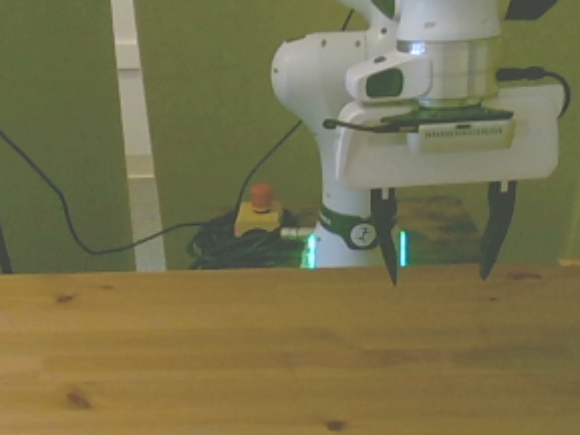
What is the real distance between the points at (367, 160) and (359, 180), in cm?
1.9
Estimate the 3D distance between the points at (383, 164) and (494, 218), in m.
0.119
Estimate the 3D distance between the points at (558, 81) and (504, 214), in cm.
12.2
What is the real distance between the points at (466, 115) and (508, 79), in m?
0.052
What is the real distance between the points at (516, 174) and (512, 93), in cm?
7.0
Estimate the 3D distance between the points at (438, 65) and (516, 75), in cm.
8.4
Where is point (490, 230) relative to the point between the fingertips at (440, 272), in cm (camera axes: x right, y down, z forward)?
3.9, -3.7, -3.2
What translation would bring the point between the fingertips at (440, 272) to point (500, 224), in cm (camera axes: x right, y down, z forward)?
4.7, -4.3, -3.5
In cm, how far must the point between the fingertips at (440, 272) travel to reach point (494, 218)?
7.3
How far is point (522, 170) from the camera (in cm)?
70.5
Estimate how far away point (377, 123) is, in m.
0.691
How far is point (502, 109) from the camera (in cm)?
68.3
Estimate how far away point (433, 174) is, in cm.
70.9
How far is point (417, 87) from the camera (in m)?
0.659
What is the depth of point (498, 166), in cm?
70.4
